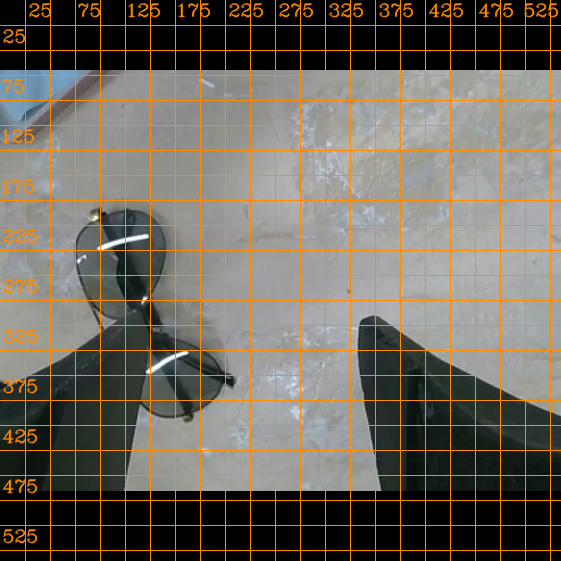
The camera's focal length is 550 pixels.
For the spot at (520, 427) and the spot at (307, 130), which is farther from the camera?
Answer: The spot at (307, 130)
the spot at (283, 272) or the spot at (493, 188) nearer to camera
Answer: The spot at (493, 188)
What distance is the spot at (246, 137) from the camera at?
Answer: About 298 millimeters
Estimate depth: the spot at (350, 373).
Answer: About 324 millimeters
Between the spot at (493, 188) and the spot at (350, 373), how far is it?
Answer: About 129 millimeters
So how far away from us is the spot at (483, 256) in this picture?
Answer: About 283 millimeters
